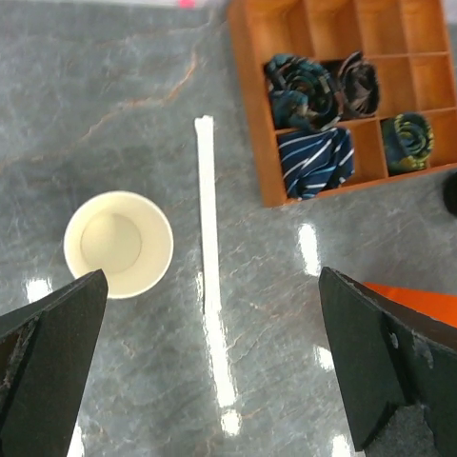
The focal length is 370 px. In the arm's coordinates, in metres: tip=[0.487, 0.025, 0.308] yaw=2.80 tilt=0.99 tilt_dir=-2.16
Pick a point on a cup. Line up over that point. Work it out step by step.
Cup: at (118, 233)
Going straight down, the gripper lands at: (140, 265)
Gap right in the picture ≈ -0.019 m
Gap up in the picture ≈ 0.027 m
Picture right, in the arm's axes = (cos(yaw), sin(yaw)) = (cos(2.80), sin(2.80)) = (-0.942, 0.335)
Picture up, in the arm's axes = (-sin(yaw), cos(yaw)) = (-0.335, -0.942)
Move = gap right × picture right + gap up × picture up = -0.019 × (-0.942, 0.335) + 0.027 × (-0.335, -0.942) = (0.009, -0.032) m
Goal = tip + move = (0.487, 0.025) + (0.009, -0.032) = (0.496, -0.007) m
Distance to move = √(0.009² + (-0.032)²) = 0.033 m
Already lined up (within 0.02 m)? 0.033 ≥ 0.02, so no
